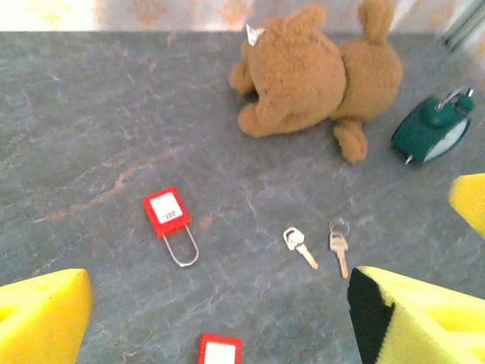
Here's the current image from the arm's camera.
If you number the objects in this photo along a horizontal line so that the green clock located at (433, 125) gets a smaller number than the bear located at (309, 79), do you start counting from the left or right?
1) left 2) right
=> 2
If the camera were level and pointing due north, would the red padlock located at (169, 212) be toward the west or east?
1) west 2) east
=> 1
To put a marker next to the green clock located at (433, 125) on the side nearest the bear located at (309, 79), should it go on the left or right of the green clock located at (433, 125) in the photo?
1) left 2) right
=> 1
